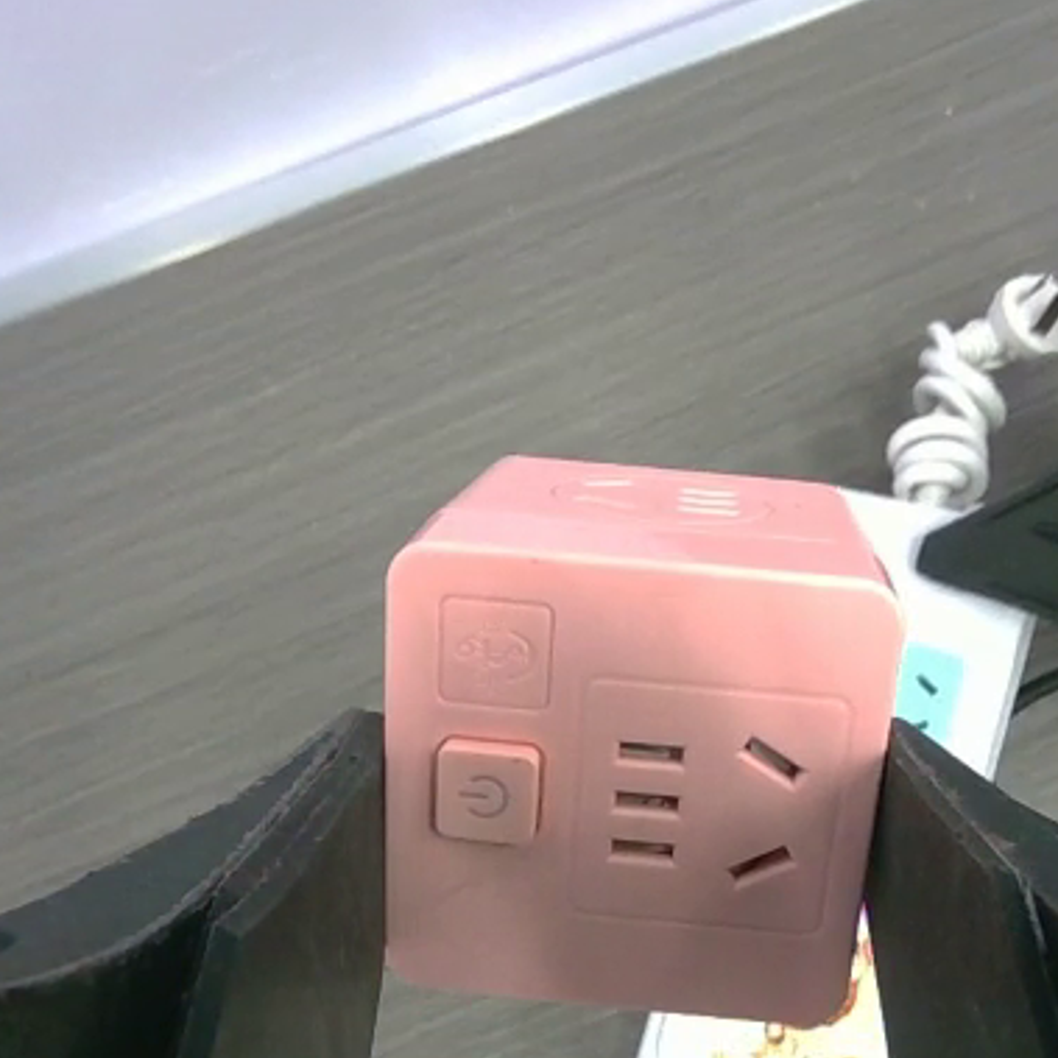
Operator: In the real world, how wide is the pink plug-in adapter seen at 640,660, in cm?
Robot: 5.6 centimeters
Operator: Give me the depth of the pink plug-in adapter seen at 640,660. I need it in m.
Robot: 0.120 meters
